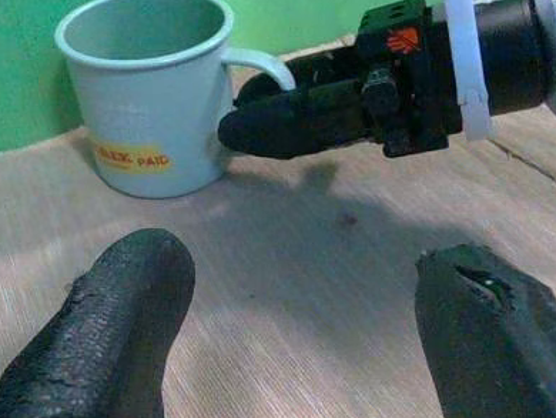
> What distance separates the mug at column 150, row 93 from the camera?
26.9 centimeters.
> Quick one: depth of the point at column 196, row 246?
28.0 centimeters.
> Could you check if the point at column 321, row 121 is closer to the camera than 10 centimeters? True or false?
False.
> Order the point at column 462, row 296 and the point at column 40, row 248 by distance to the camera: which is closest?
The point at column 462, row 296.
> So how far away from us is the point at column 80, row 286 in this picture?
7.9 centimeters.
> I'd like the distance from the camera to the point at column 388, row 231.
28.3 centimeters.
